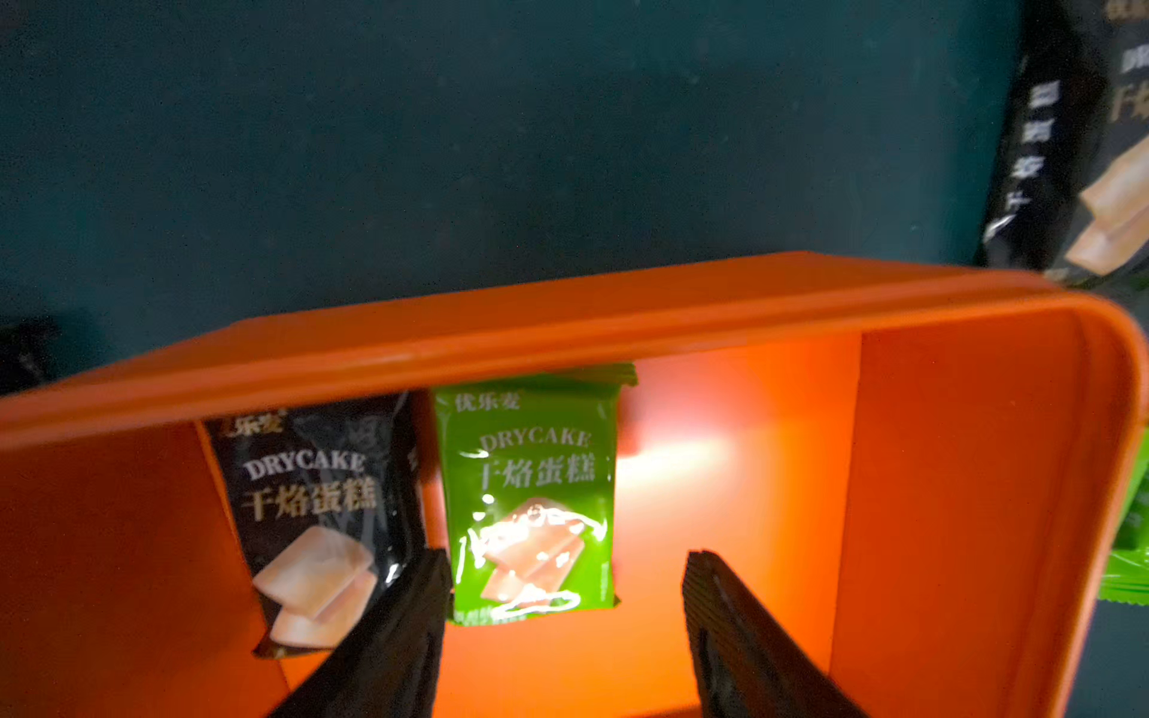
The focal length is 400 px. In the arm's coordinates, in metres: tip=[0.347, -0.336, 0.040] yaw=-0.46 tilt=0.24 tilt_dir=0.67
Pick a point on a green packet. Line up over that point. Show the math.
Green packet: at (531, 497)
Where the gripper would land: (566, 547)
Gap right in the picture: about -0.008 m
Gap up in the picture: about 0.014 m
Picture right, in the arm's axes = (cos(yaw), sin(yaw)) = (cos(-0.46), sin(-0.46)) = (0.896, -0.444)
Picture up, in the arm's axes = (-sin(yaw), cos(yaw)) = (0.444, 0.896)
Move = gap right * picture right + gap up * picture up = -0.008 * (0.896, -0.444) + 0.014 * (0.444, 0.896) = (-0.001, 0.016) m
Target = tip + move = (0.347, -0.336) + (-0.001, 0.016) = (0.346, -0.320) m
Distance to move = sqrt((-0.001)^2 + 0.016^2) = 0.016 m
Already lined up (within 0.02 m)? 0.016 < 0.02, so yes
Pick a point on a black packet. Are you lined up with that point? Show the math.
Black packet: at (318, 528)
Where the gripper would land: (566, 547)
Gap right in the picture: about -0.060 m
Gap up in the picture: about 0.011 m
Picture right, in the arm's axes = (cos(yaw), sin(yaw)) = (cos(-0.46), sin(-0.46)) = (0.896, -0.444)
Picture up, in the arm's axes = (-sin(yaw), cos(yaw)) = (0.444, 0.896)
Move = gap right * picture right + gap up * picture up = -0.060 * (0.896, -0.444) + 0.011 * (0.444, 0.896) = (-0.049, 0.036) m
Target = tip + move = (0.347, -0.336) + (-0.049, 0.036) = (0.298, -0.300) m
Distance to move = sqrt((-0.049)^2 + 0.036^2) = 0.061 m
Lined up (within 0.02 m)? 0.061 >= 0.02, so no
